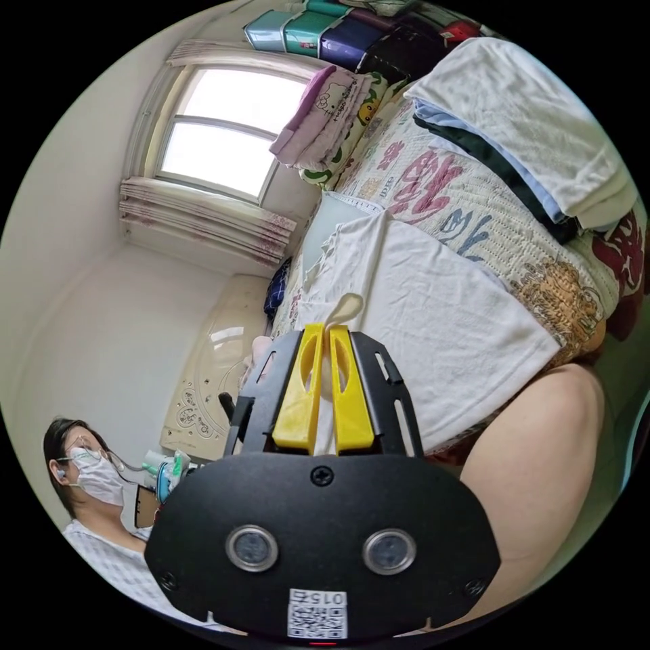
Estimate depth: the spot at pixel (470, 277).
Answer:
18.8 cm
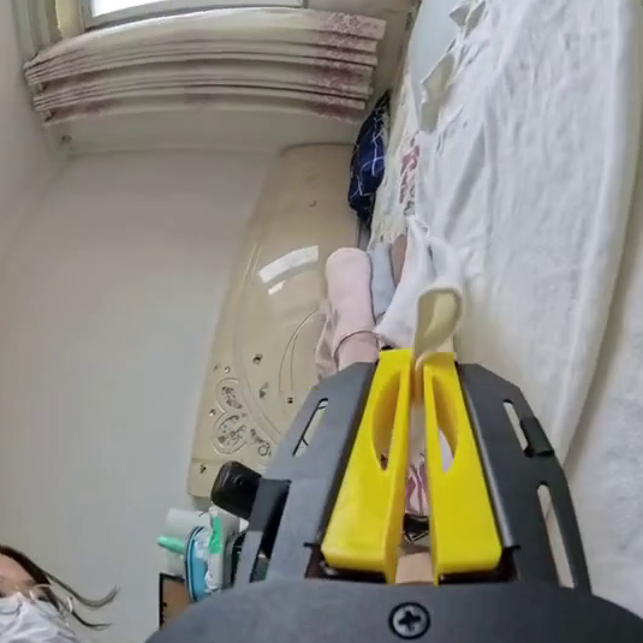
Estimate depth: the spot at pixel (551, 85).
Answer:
19.6 cm
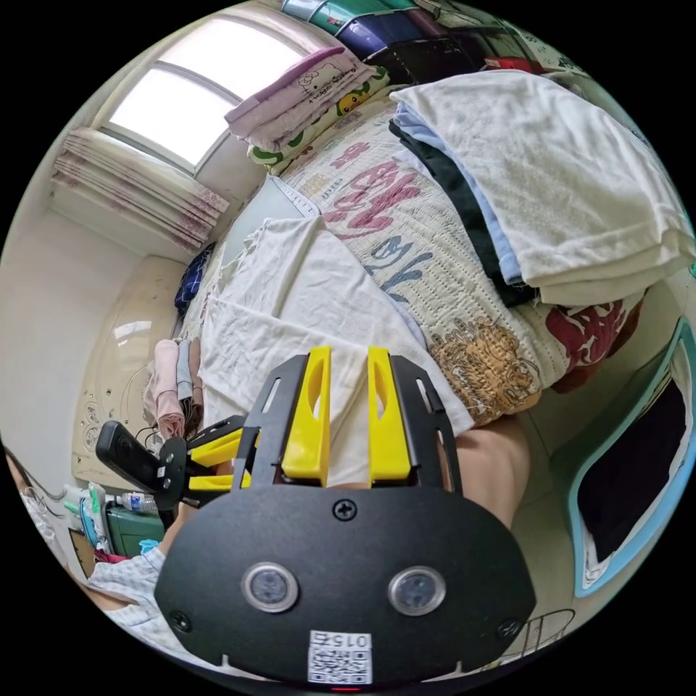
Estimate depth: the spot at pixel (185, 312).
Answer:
140.5 cm
